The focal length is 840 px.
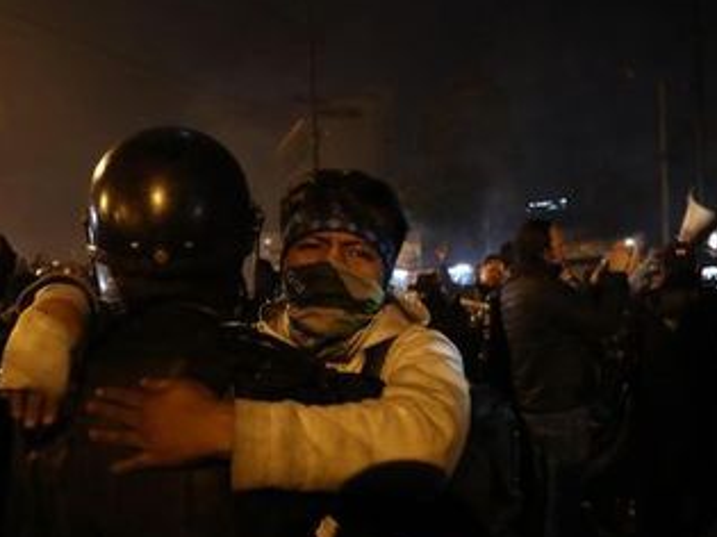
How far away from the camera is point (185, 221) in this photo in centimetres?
201

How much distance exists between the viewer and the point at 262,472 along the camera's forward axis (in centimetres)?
172

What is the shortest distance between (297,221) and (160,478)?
1.28 metres

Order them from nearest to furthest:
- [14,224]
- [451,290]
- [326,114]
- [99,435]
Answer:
[99,435] < [451,290] < [326,114] < [14,224]

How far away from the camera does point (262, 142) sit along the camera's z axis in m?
48.4

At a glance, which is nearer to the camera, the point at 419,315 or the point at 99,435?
the point at 99,435

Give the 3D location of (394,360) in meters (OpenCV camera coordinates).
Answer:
(0.10, 0.24, 2.23)

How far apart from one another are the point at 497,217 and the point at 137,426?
4779cm

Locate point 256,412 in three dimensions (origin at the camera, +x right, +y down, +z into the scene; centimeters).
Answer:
(-22, 30, 174)

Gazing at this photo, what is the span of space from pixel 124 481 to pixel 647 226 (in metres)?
50.7

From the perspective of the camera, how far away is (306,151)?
1791 inches

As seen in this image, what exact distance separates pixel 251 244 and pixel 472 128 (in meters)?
45.4

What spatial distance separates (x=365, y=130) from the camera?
49.4 meters

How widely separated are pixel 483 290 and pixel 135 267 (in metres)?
9.02

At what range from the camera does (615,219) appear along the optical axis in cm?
4974

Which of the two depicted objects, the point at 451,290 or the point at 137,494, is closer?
the point at 137,494

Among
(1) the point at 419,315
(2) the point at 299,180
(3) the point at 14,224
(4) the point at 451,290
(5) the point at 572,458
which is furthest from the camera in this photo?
(3) the point at 14,224

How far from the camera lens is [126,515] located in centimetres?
172

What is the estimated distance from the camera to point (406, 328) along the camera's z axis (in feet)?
7.76

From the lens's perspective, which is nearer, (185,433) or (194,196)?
(185,433)

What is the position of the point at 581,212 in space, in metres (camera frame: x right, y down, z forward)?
(13.05, -3.25, 50.39)

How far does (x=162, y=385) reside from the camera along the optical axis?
1.70 metres

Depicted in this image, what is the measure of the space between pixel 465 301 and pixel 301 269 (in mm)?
9158
